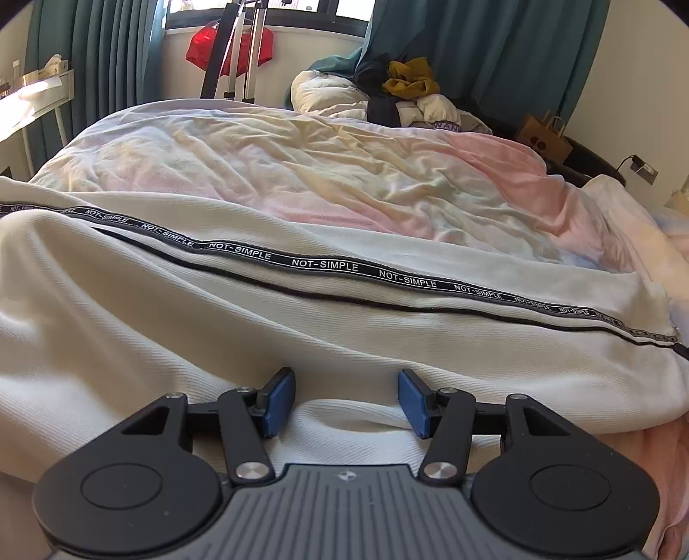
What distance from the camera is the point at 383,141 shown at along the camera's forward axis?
485mm

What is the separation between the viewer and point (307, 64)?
123.4 cm

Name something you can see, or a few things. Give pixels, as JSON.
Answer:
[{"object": "window", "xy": [302, 5]}, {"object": "cream wall", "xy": [637, 86]}]

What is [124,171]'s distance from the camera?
0.283 metres

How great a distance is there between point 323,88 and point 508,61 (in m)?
1.154

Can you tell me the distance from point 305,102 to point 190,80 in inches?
29.52

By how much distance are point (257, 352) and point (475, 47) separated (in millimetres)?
1834

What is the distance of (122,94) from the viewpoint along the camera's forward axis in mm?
1024

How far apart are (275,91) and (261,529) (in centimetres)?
166.9

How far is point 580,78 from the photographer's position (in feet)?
4.089

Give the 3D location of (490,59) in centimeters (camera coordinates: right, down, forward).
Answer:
(75.3, -127.8, 122.0)

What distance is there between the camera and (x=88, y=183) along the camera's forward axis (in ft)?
0.825

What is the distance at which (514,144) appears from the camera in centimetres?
56.4

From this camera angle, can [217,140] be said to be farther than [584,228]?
No

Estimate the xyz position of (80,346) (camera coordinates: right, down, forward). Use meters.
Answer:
(-0.133, 0.022, 0.118)

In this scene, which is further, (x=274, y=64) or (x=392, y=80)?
(x=274, y=64)

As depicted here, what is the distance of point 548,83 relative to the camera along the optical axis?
1333mm

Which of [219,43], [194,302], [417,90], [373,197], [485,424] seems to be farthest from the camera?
[417,90]
